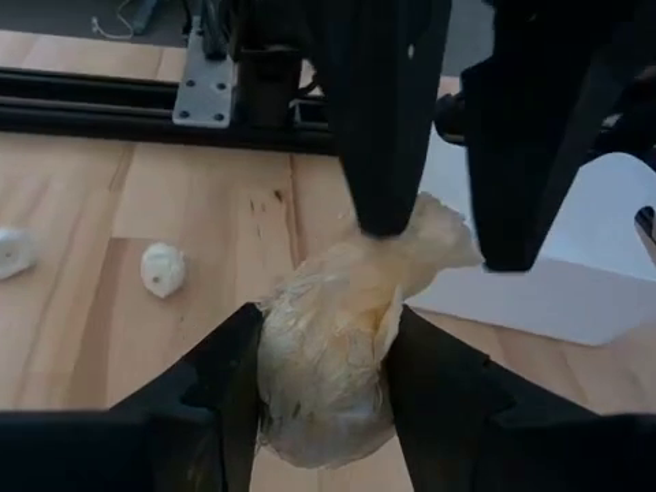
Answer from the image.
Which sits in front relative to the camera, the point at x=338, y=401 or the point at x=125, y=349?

the point at x=338, y=401

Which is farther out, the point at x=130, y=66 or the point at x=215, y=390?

the point at x=130, y=66

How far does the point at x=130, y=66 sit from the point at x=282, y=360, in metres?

about 0.460 m

